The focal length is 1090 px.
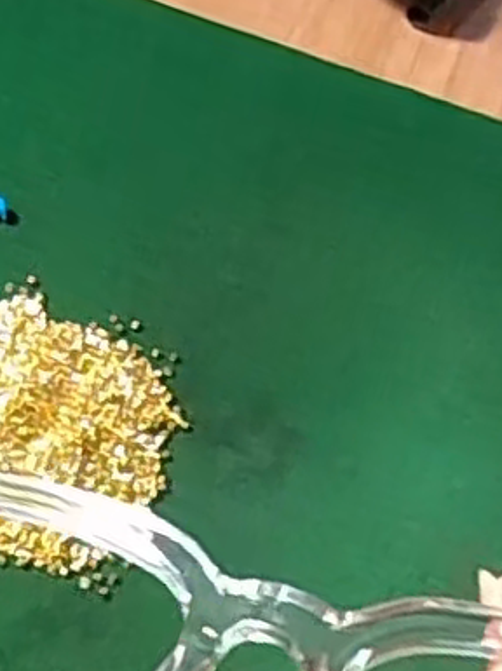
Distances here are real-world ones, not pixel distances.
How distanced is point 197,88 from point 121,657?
0.643ft

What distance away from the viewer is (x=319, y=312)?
0.323 metres

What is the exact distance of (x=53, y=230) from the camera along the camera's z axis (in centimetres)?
32.9

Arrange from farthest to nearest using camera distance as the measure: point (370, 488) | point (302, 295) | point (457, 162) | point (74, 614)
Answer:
point (457, 162)
point (302, 295)
point (370, 488)
point (74, 614)

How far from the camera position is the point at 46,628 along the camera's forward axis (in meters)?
0.265

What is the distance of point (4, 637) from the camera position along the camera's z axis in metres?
0.263

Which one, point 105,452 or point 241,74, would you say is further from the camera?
point 241,74

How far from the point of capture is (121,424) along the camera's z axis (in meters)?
0.292

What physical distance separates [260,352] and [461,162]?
0.330 feet

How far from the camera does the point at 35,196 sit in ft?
1.105

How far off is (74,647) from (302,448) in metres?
0.081

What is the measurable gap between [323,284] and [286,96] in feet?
0.262

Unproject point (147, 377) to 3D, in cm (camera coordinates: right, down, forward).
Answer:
(-2.9, 1.2, 30.4)

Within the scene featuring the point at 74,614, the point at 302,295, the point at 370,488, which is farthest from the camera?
the point at 302,295

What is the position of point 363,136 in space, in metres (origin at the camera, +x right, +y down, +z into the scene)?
(0.037, -0.066, 0.364)

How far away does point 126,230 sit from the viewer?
1.094ft

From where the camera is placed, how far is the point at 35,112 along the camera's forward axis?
35.6 centimetres

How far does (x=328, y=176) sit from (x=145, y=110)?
65 millimetres

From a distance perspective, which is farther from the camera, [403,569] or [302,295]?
[302,295]

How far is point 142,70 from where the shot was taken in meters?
0.371

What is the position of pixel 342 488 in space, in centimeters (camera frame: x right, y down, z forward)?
(2.4, 4.1, 29.5)

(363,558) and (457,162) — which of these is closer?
(363,558)

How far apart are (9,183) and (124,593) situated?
13.8 centimetres
